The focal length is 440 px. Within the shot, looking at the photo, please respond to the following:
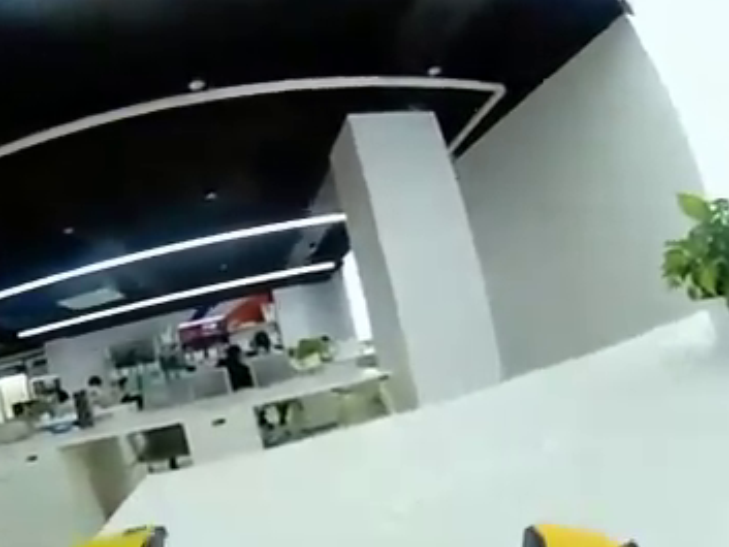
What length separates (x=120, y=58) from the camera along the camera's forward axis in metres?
1.79

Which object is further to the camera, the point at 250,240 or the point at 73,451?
the point at 250,240

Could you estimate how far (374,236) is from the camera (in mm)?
2901

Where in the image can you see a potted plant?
(723, 252)

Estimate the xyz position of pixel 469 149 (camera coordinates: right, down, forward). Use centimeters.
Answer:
(95.0, -113.1, 376.6)

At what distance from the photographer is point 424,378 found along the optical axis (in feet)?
8.78

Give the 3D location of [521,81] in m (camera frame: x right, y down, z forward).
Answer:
(1.161, -1.443, 2.868)

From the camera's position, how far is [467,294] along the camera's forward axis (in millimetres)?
2859

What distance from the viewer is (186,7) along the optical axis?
5.440ft

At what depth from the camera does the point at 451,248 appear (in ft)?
9.46

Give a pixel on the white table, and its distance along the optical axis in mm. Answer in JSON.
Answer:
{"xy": [333, 517], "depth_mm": 491}

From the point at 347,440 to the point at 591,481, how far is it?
2.002 feet

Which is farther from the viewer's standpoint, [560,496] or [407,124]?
[407,124]

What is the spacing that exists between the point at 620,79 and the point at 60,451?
3810 mm

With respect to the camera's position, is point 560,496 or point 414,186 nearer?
point 560,496

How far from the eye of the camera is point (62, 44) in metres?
1.52

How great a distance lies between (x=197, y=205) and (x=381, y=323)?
1.96 meters

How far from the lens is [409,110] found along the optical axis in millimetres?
3084

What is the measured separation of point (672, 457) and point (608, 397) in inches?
13.76
